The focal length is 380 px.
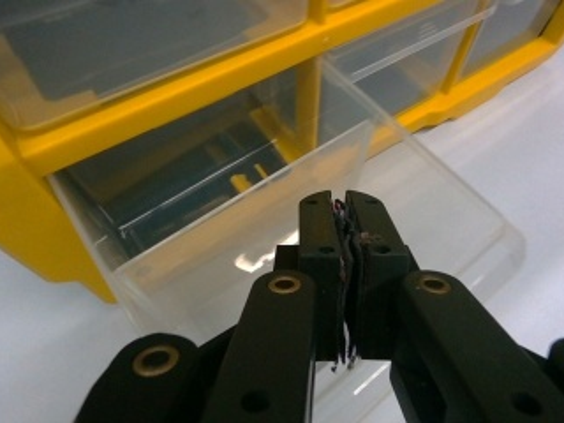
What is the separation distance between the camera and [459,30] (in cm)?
22.3

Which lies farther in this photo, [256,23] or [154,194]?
[154,194]

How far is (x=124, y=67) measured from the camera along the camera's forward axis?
0.128 meters

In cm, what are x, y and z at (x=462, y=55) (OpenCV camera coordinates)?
(11.8, -10.2, 24.4)

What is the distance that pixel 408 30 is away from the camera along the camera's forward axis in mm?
184

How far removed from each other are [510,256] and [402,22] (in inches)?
4.80

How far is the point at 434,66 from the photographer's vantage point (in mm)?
238

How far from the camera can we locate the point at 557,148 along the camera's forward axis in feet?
0.898

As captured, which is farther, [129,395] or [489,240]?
[489,240]

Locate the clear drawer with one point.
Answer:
[298, 212]

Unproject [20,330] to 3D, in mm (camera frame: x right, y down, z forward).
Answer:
(-142, 65, 214)

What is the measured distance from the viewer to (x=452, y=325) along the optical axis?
6.2 centimetres

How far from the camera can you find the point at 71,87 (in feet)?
0.404

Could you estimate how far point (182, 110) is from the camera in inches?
5.75

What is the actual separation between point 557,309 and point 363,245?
0.652 ft

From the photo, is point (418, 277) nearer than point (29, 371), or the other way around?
point (418, 277)

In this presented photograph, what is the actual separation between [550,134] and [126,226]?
306 millimetres
